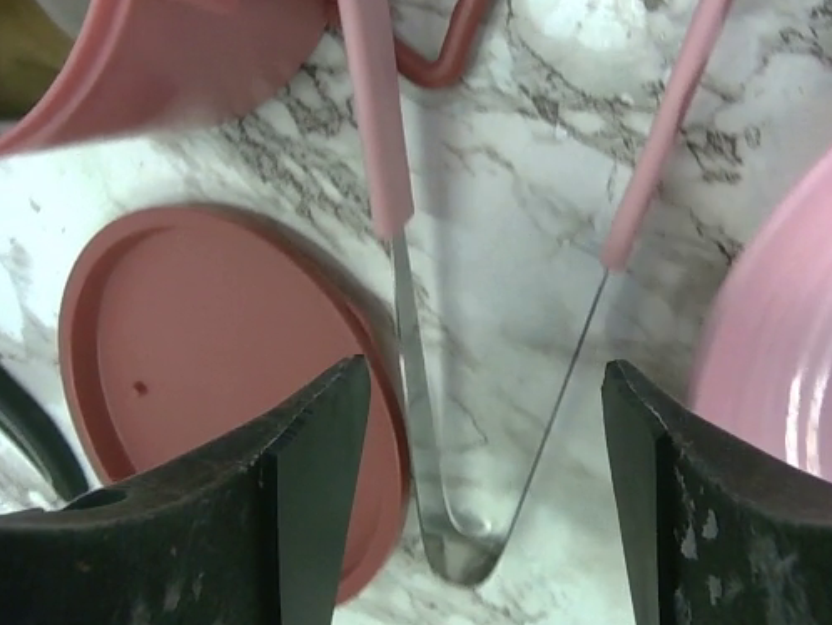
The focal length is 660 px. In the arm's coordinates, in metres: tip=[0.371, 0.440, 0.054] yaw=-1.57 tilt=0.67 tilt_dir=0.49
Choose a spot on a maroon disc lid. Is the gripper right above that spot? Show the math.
Maroon disc lid: at (197, 316)
Going straight down, the gripper lands at: (532, 330)
Error right in the picture ≈ -0.115 m
Error up in the picture ≈ -0.006 m, after correcting for the viewing angle (in raw pixels, the point is above the landing spot)
Picture right, in the arm's axes = (cos(yaw), sin(yaw)) = (cos(-1.57), sin(-1.57)) = (0.001, -1.000)
Picture up, in the arm's axes = (-sin(yaw), cos(yaw)) = (1.000, 0.001)
Move = error right × picture right + error up × picture up = -0.115 × (0.001, -1.000) + (-0.006) × (1.000, 0.001) = (-0.006, 0.115) m
New position = tip + move = (0.371, 0.440) + (-0.006, 0.115) = (0.365, 0.555) m
Distance to move = √((-0.006)² + 0.115²) = 0.115 m
Lined up (within 0.02 m)? 0.115 ≥ 0.02, so no
